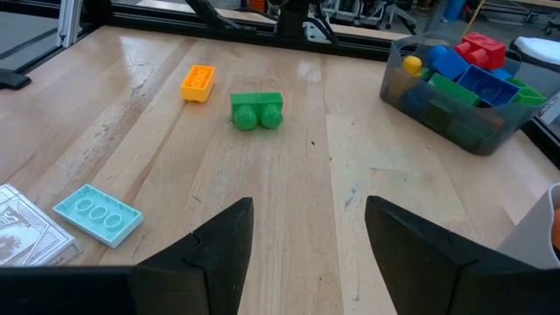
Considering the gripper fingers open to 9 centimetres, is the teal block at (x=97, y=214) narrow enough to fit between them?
yes
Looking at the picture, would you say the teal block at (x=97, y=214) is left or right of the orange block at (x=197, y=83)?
left
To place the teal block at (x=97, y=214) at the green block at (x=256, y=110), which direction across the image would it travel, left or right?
right
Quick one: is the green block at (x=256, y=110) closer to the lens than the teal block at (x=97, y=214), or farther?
farther
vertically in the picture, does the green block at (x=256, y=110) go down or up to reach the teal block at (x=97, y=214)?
down
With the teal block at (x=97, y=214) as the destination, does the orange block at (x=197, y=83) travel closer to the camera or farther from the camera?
closer
